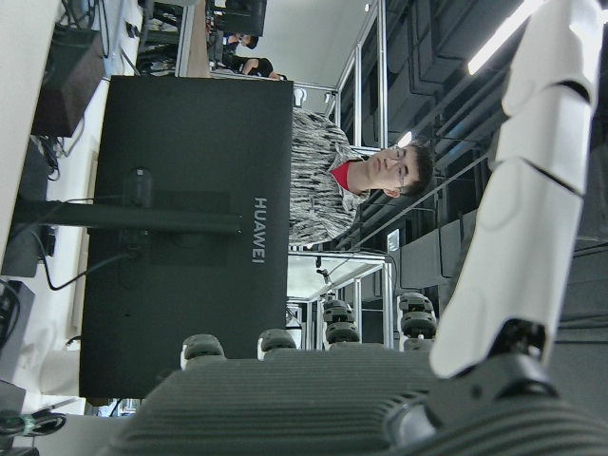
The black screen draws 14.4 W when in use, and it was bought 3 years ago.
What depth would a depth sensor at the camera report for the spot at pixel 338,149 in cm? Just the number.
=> 172
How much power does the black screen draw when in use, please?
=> The black screen draws 14.4 W when in use.
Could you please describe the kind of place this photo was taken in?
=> It looks like an indoor workshop or lab with metal frames, desks and electronic equipment.
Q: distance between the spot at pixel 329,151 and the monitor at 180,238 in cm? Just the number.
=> 109
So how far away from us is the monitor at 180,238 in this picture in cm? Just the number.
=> 70
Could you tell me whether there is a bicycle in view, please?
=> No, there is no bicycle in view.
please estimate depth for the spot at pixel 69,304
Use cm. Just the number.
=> 90
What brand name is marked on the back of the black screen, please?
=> HUAWEI
